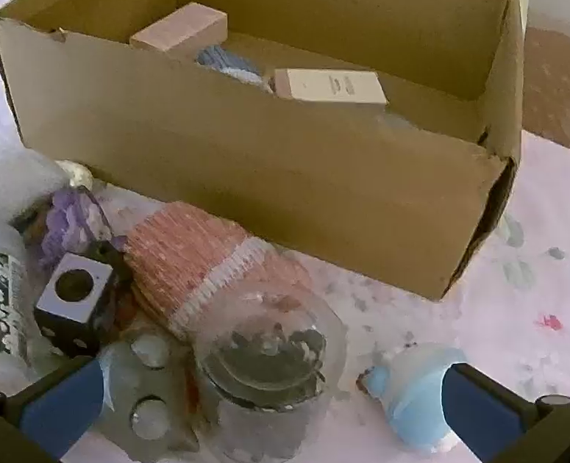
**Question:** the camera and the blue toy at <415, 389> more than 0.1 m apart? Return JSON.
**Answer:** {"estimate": true}

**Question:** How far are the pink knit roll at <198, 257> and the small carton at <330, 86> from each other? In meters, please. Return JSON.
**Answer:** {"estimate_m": 0.186}

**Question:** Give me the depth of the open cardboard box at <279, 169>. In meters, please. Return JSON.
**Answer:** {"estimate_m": 0.262}

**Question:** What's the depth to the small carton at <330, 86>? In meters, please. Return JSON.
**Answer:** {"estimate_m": 0.381}

